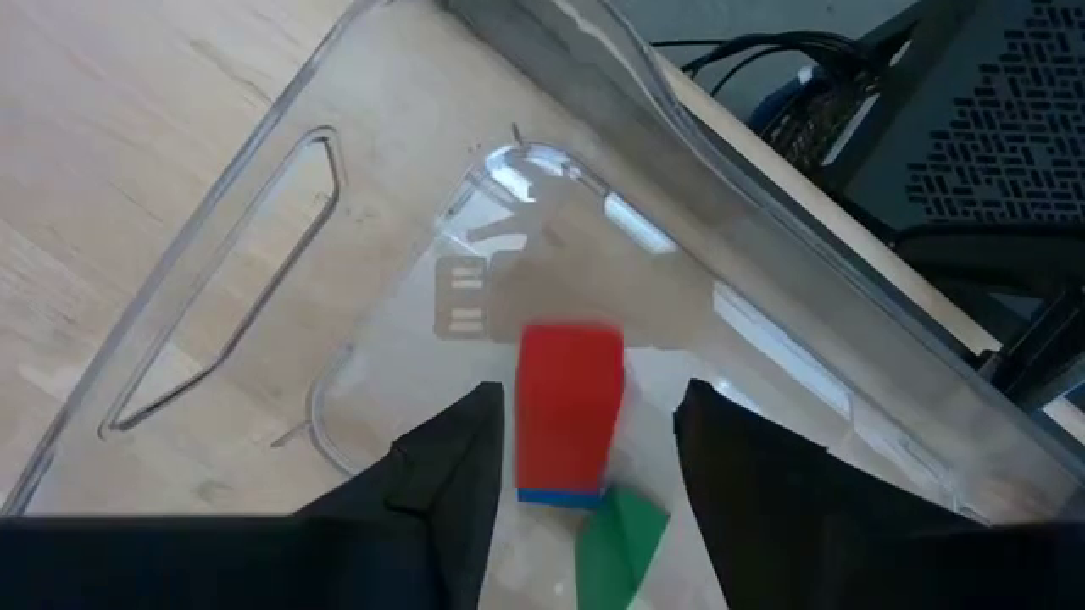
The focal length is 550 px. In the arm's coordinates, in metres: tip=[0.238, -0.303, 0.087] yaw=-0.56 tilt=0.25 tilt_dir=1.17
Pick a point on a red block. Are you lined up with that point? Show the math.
Red block: pixel (568, 409)
Where the gripper would land: (584, 338)
Error right in the image ≈ -0.005 m
Error up in the image ≈ -0.022 m
Image right, in the arm's axes = (cos(yaw), sin(yaw)) = (cos(-0.56), sin(-0.56)) = (0.847, -0.531)
Image up, in the arm's axes = (-sin(yaw), cos(yaw)) = (0.531, 0.847)
Move = error right × image right + error up × image up = -0.005 × (0.847, -0.531) + (-0.022) × (0.531, 0.847) = (-0.016, -0.016) m
Target = tip + move = (0.238, -0.303) + (-0.016, -0.016) = (0.222, -0.319) m
Length of the move = √((-0.016)² + (-0.016)²) = 0.023 m
Lined up (within 0.02 m)? 0.023 ≥ 0.02, so no
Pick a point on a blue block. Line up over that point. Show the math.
Blue block: pixel (551, 497)
Where the gripper would land: (584, 338)
Error right in the image ≈ -0.011 m
Error up in the image ≈ -0.060 m
Image right, in the arm's axes = (cos(yaw), sin(yaw)) = (cos(-0.56), sin(-0.56)) = (0.847, -0.531)
Image up, in the arm's axes = (-sin(yaw), cos(yaw)) = (0.531, 0.847)
Move = error right × image right + error up × image up = -0.011 × (0.847, -0.531) + (-0.060) × (0.531, 0.847) = (-0.041, -0.045) m
Target = tip + move = (0.238, -0.303) + (-0.041, -0.045) = (0.197, -0.348) m
Length of the move = √((-0.041)² + (-0.045)²) = 0.061 m
Already lined up (within 0.02 m)? 0.061 ≥ 0.02, so no
